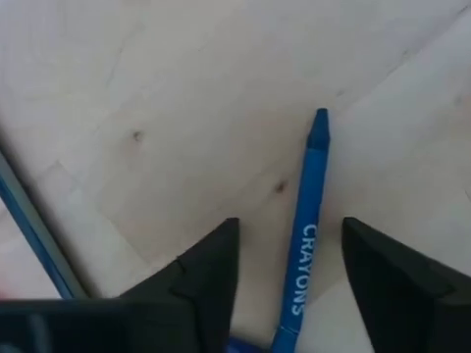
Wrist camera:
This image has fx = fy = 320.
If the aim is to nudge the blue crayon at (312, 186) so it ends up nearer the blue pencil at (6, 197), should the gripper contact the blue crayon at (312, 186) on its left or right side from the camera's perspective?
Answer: right
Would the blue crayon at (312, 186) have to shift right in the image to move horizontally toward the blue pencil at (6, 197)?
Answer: no
